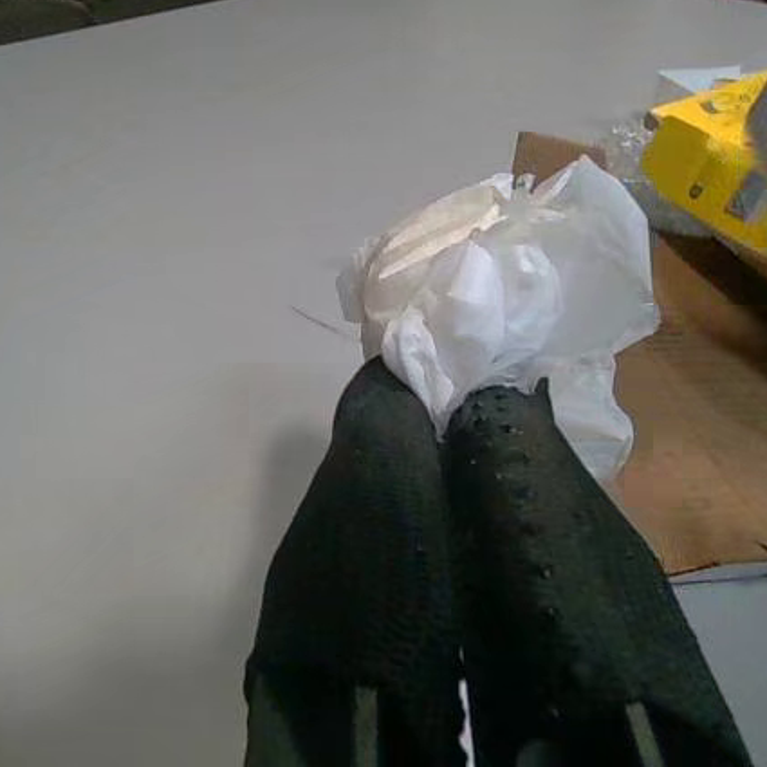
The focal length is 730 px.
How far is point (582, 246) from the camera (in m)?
0.103
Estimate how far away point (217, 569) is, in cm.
18.8
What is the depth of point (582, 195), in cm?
10.9
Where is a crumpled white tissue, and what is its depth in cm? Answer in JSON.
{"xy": [500, 271], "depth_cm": 9.5}
